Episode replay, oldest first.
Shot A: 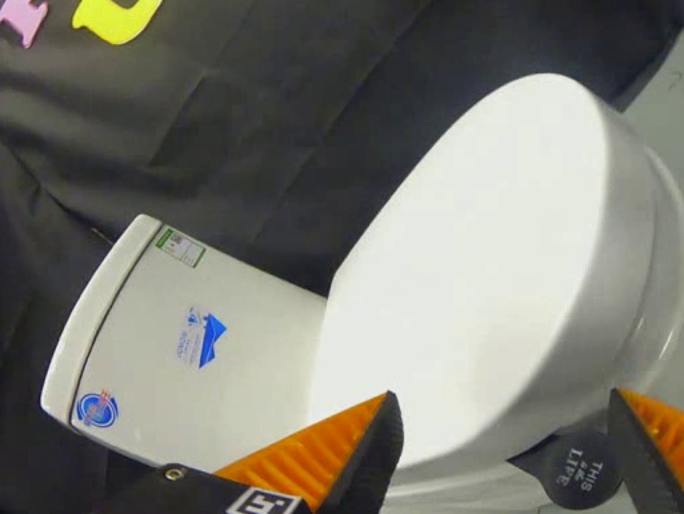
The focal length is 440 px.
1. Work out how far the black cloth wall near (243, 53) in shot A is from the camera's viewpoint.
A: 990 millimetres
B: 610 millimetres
A
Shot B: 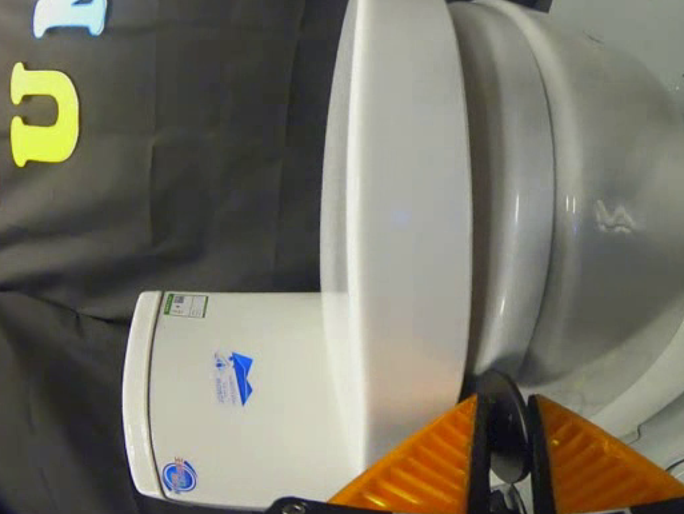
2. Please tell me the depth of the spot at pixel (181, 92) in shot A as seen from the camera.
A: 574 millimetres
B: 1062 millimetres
B
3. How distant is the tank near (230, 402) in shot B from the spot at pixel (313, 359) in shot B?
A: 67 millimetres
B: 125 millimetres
B
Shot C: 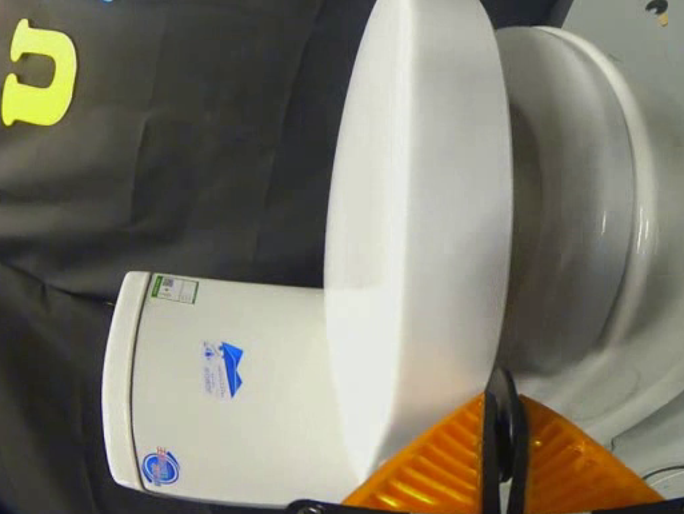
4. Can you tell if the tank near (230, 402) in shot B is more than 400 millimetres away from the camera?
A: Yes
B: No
A
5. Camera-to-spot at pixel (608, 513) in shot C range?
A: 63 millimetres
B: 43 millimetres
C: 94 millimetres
A
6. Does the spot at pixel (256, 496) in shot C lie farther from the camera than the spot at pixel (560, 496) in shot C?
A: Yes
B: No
A
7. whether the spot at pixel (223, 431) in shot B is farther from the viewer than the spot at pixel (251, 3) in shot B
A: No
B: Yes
A
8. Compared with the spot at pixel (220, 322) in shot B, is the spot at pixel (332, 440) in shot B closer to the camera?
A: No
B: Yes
B
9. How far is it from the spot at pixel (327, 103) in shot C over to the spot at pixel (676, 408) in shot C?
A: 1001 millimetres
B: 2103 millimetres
A
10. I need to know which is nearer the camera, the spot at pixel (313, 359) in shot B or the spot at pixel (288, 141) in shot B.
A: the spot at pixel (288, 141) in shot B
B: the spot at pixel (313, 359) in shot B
B
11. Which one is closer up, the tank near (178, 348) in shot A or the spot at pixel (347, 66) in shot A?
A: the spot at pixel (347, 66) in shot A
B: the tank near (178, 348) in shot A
B
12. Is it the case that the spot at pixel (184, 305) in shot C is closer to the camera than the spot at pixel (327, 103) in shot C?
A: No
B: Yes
B
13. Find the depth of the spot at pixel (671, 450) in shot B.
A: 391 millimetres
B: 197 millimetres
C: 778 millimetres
A
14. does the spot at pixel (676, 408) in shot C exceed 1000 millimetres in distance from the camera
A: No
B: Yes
A
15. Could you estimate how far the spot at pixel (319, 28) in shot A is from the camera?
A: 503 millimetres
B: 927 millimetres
B
